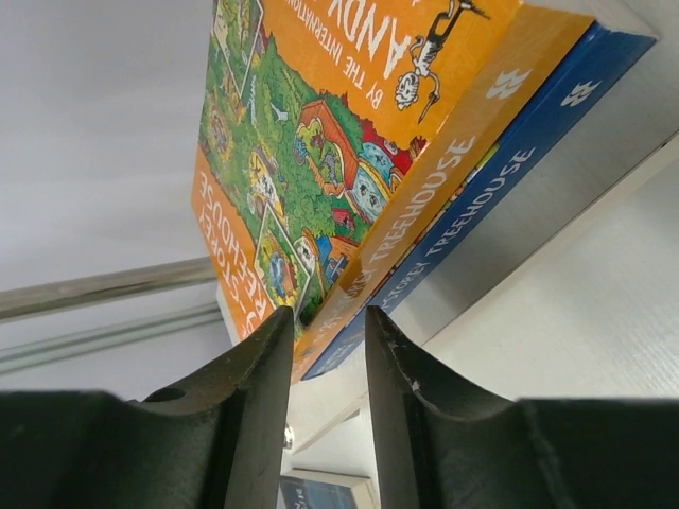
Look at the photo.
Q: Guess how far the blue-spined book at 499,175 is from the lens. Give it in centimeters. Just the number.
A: 11.4
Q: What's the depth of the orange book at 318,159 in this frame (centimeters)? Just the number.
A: 12.1
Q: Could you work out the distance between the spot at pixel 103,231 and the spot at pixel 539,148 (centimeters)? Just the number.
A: 52.9
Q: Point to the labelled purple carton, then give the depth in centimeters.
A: Can't see any labelled purple carton
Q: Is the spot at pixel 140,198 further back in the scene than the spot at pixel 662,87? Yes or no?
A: Yes
